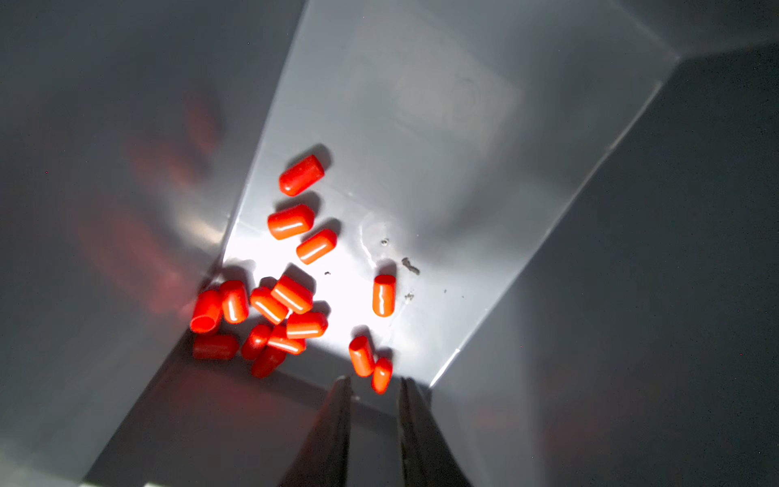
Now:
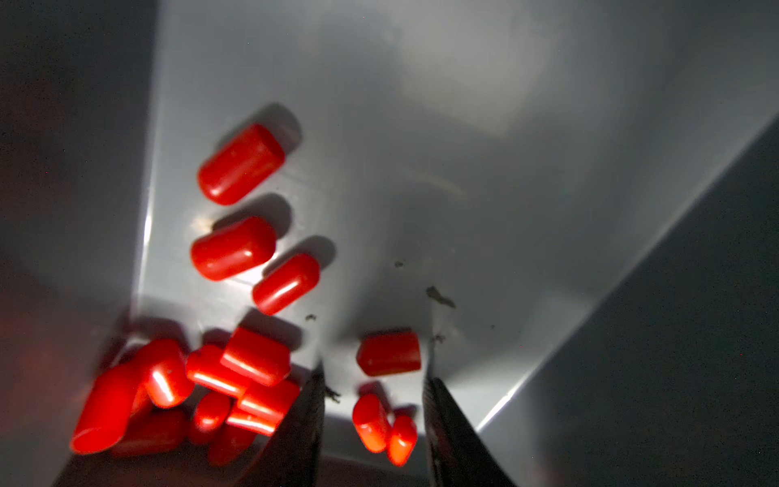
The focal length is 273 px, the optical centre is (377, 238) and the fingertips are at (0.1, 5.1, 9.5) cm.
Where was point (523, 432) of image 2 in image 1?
[468, 384]
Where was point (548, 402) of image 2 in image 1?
[485, 360]
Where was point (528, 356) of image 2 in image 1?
[469, 316]
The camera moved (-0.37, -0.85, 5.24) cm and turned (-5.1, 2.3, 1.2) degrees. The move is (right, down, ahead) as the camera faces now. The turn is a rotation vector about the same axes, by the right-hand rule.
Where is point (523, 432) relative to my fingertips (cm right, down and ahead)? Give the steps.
In image 1: (468, 384)
Lens distortion: small
Corrected for the turn = (468, 384) rotated by (5.1, -2.3, -1.2) degrees = (455, 351)
Disparity in y = 351 - 432 = -81 px
Pixels from centre = 351 - 238 = 113 px
Depth = (focal length * move down - pixels from centre * move ahead) / disparity = (273 * (-0.85) - 113 * 5.24) / (-81) = (-232.05 - 592.12) / (-81) = -824.17 / (-81) = 10.2 cm
Right of the camera ≈ 5.5 cm
Down from the camera ≈ 6.7 cm
Offset = (right, down, depth) - fingertips = (5.5, 6.7, 10.2) - (0.1, 5.1, 9.5) = (5.4, 1.6, 0.7) cm
Between the fingers? no
